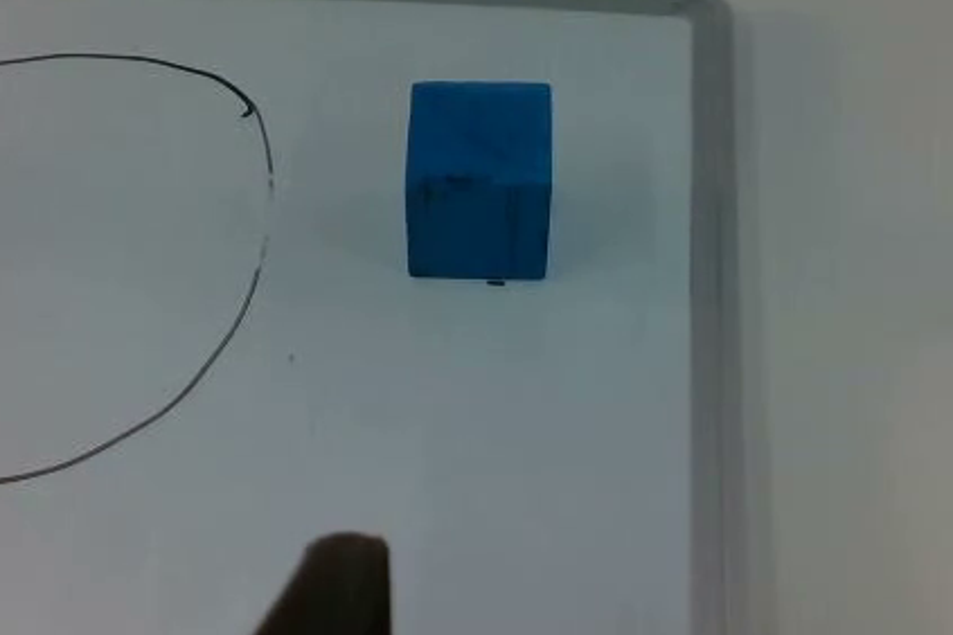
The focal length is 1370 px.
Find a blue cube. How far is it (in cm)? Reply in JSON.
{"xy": [478, 154], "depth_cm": 46.0}
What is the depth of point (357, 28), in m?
0.59
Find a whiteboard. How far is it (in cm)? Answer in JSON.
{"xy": [28, 246], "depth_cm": 51.2}
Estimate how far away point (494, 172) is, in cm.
45.5
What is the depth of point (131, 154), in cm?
54.2
